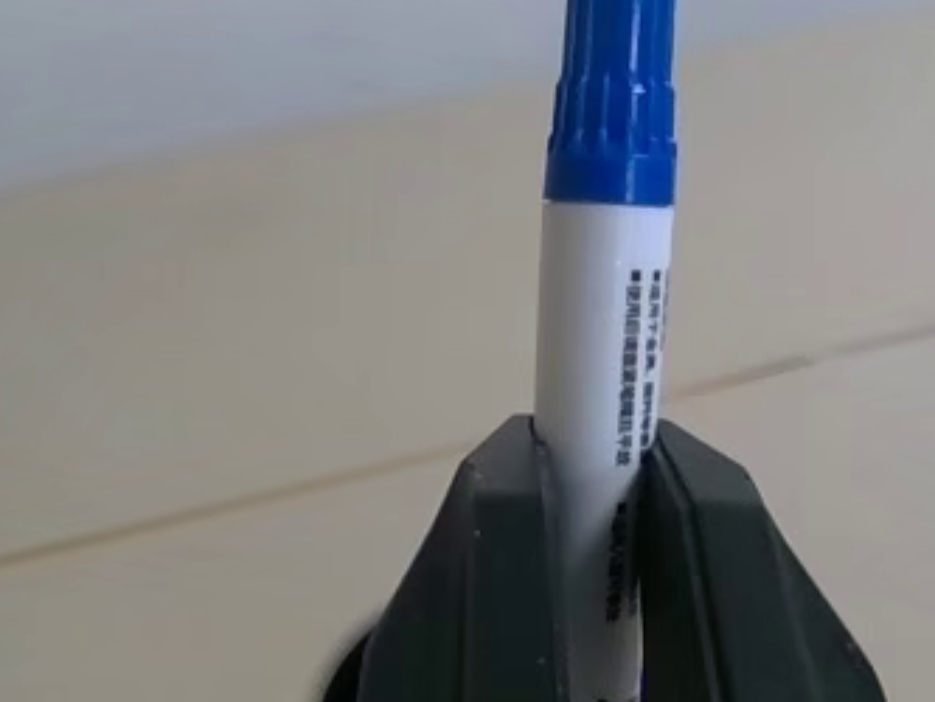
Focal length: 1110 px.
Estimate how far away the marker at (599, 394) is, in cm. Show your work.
Physical size: about 1.3 cm
Endpoints: (536, 390), (657, 398)
Size in the image = sqrt((657 - 536)^2 + (398 - 390)^2) = 121 px
Distance from the camera = focal length * physical size / size in the image = 1110 * 1.3 / 121 = 11.9 cm
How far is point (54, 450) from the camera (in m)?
0.56
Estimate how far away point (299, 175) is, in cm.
85.9
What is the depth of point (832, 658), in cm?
9.3
